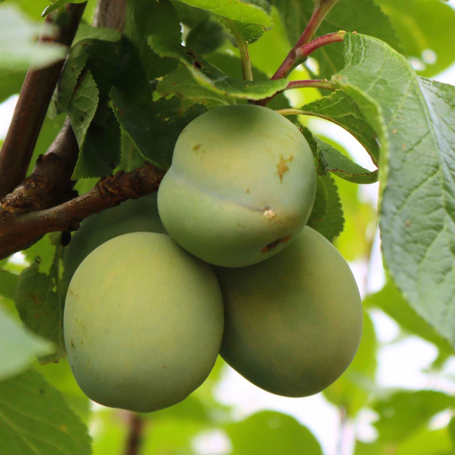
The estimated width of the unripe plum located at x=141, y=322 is 3.9 centimeters.
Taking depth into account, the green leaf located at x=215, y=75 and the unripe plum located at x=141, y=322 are 6.6 centimeters apart.
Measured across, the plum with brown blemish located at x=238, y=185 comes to 4.0 centimeters.
